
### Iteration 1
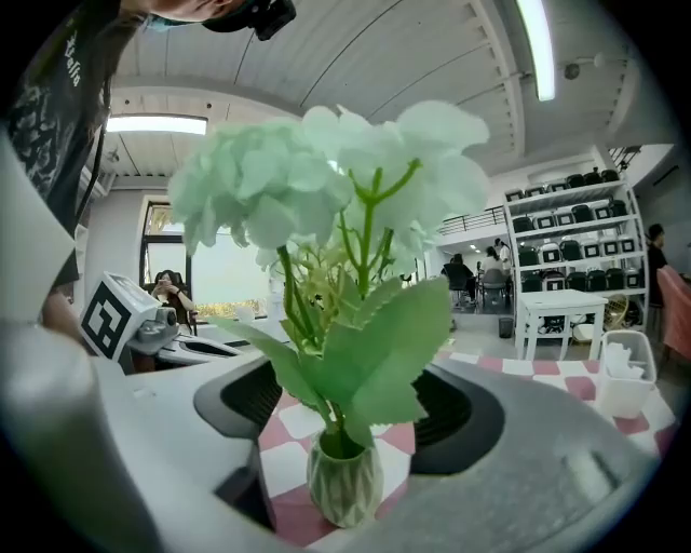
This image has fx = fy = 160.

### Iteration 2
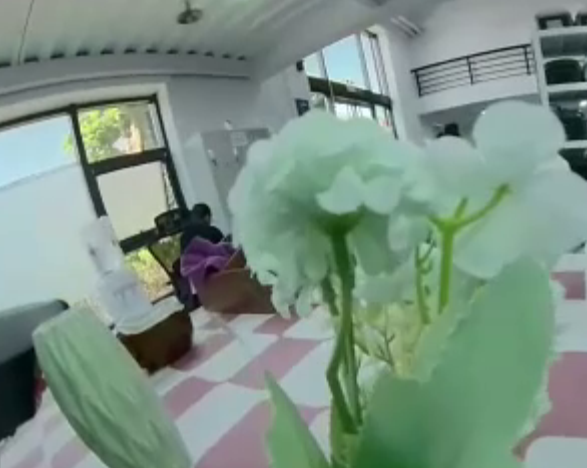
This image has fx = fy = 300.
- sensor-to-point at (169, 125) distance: 3.55 m.
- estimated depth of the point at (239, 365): 0.31 m.
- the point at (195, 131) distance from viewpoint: 3.65 m.
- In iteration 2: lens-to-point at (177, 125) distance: 3.51 m.
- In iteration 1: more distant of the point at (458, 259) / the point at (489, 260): The point at (458, 259).
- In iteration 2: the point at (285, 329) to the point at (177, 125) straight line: 3.63 m.
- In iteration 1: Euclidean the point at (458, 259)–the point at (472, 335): 1.60 m.
